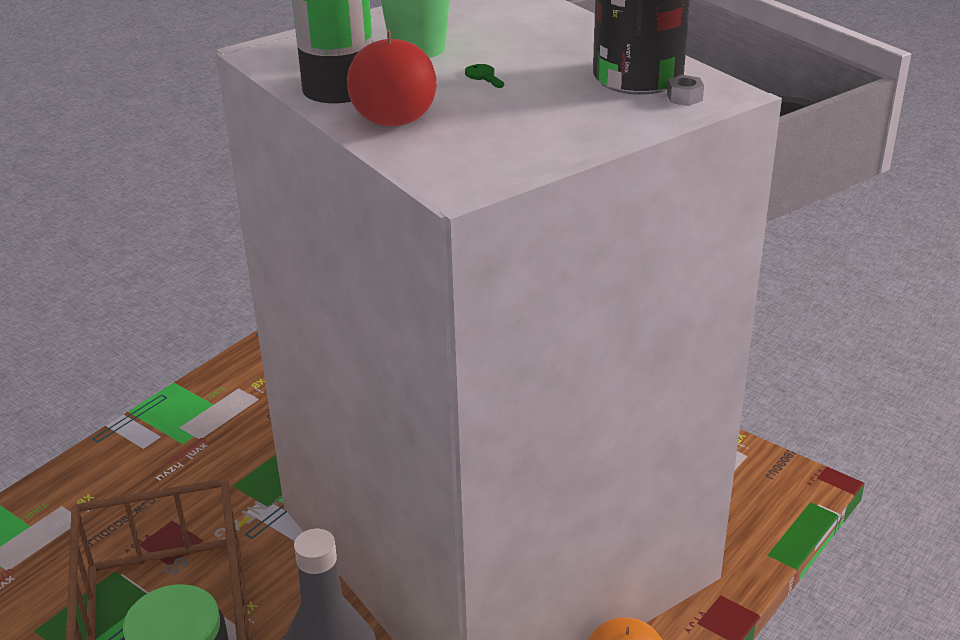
Work out how far the point at <545, 342> is from the camera's viewpoint. Report lengths in mm.
951
Work out how far the point at <129, 636> is from the camera's viewpoint. Report lengths in mm.
1068
Work out how far the key @ <483, 74> is from the camera's viewpoint. Report lengths in mm.
1022
